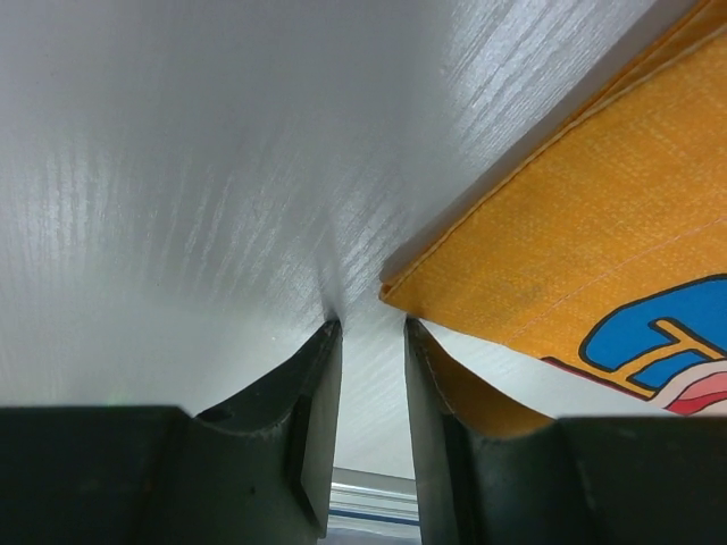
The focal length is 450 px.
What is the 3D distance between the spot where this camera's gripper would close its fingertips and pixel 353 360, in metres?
0.019

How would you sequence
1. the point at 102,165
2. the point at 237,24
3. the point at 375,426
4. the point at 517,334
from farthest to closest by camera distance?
1. the point at 375,426
2. the point at 517,334
3. the point at 102,165
4. the point at 237,24

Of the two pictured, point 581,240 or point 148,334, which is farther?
point 148,334

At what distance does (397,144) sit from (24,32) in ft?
0.225

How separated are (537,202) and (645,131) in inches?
1.00

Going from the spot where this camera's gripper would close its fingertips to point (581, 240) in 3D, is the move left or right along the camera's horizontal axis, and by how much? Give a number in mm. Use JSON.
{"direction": "right", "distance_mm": 54}

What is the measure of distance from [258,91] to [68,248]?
0.242 feet

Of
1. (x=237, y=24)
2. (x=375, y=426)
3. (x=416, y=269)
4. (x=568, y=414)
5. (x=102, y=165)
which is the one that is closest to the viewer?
(x=237, y=24)

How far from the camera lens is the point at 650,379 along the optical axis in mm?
172

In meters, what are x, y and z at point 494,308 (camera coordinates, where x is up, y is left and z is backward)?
(-0.011, -0.039, -0.137)

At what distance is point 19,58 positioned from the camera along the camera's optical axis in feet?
0.259

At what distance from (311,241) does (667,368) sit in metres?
0.144

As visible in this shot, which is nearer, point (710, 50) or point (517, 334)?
point (710, 50)

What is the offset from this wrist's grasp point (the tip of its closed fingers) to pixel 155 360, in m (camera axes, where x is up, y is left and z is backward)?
(-0.013, 0.081, -0.015)

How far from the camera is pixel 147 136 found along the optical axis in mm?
91

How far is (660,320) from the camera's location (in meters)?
0.142

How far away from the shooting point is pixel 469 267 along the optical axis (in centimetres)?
12.2

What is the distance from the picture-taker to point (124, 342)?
0.508 feet

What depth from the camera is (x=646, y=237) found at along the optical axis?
0.113m

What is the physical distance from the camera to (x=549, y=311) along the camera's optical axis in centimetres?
13.7

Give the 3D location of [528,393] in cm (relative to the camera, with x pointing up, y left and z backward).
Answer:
(-5.0, -6.6, -18.3)

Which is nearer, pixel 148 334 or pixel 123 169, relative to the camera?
pixel 123 169

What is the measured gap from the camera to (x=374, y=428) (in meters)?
0.214

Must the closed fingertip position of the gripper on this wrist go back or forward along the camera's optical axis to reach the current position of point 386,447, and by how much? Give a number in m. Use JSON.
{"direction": "forward", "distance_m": 0.087}

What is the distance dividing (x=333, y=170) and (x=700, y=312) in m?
0.124

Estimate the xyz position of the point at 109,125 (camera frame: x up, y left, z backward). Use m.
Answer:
(0.030, 0.052, -0.089)

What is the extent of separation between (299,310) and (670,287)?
111 millimetres
